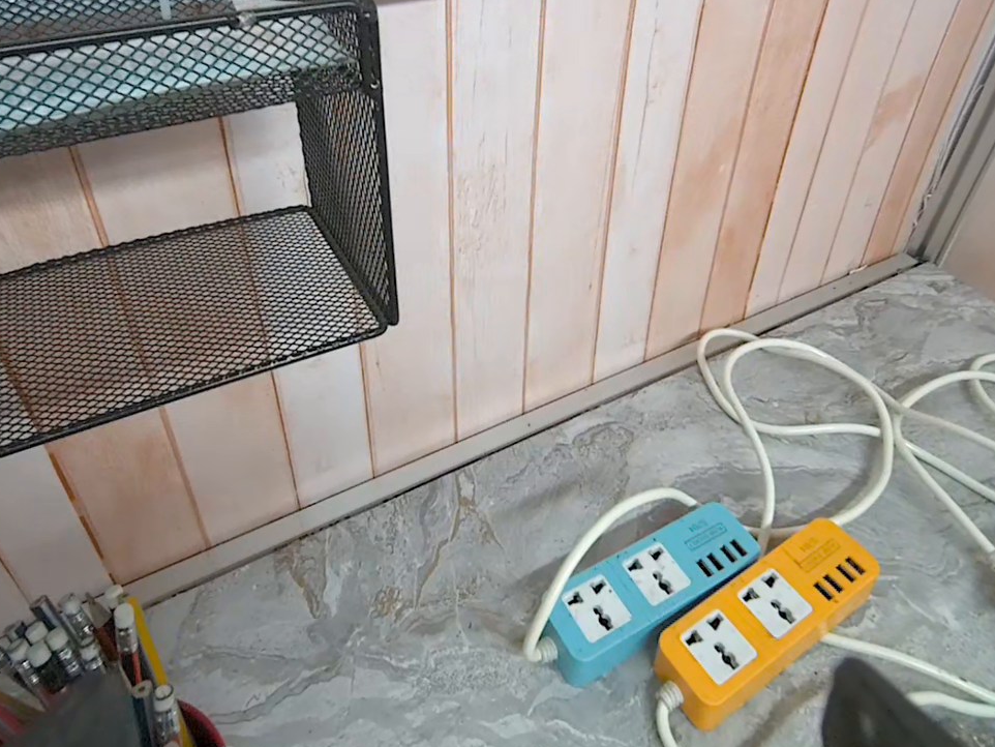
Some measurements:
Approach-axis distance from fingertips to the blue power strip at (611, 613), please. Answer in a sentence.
The approach-axis offset between the TCP and the blue power strip at (611, 613) is 9.8 in.
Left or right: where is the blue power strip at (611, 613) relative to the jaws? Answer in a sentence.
With the gripper as reference, the blue power strip at (611, 613) sits to the right.
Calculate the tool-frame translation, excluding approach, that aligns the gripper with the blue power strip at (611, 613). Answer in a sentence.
In the gripper's frame, pointing the fingers straight at the blue power strip at (611, 613) calls for a shift of 3.3 in right and 10.9 in down.
